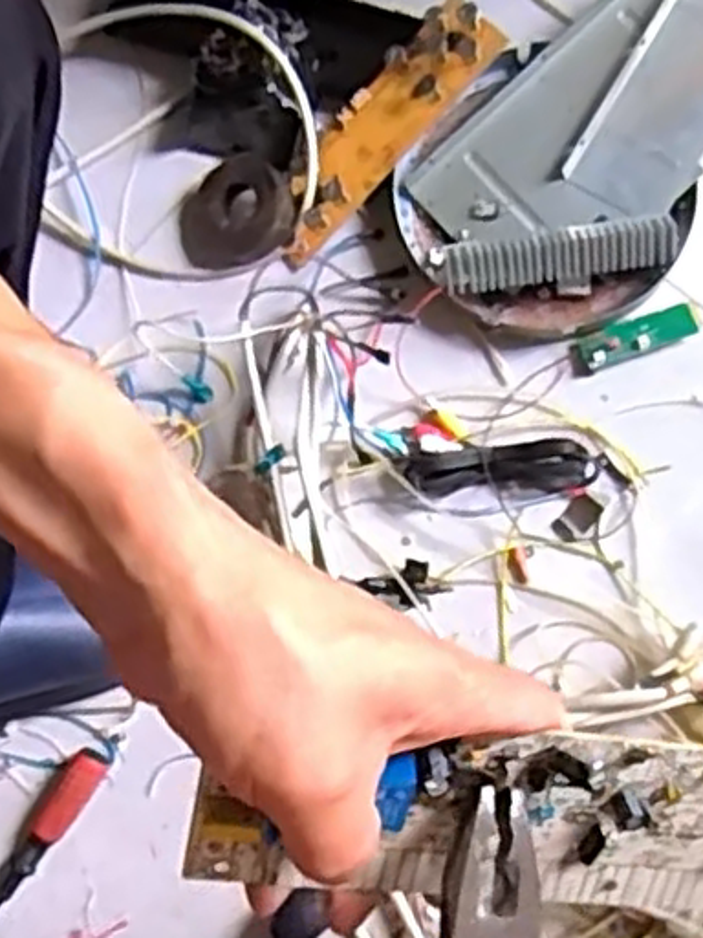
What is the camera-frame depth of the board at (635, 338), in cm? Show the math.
Opposite edges: (571, 359), (695, 314)
True size across the line of sight: about 9.0 cm
Apparent size = sqrt((695 - 571)^2 + (359 - 314)^2) = 132 px
Focal length: about 1120 px
Distance = focal length * true size / apparent size = 1120 * 9.0 / 132 = 76.4 cm
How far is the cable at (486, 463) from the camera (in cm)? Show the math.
Opposite edges: (402, 475), (594, 463)
True size across the line of sight: about 12.7 cm
Apparent size = sqrt((594 - 402)^2 + (475 - 463)^2) = 192 px
Distance = focal length * true size / apparent size = 1120 * 12.7 / 192 = 74.1 cm
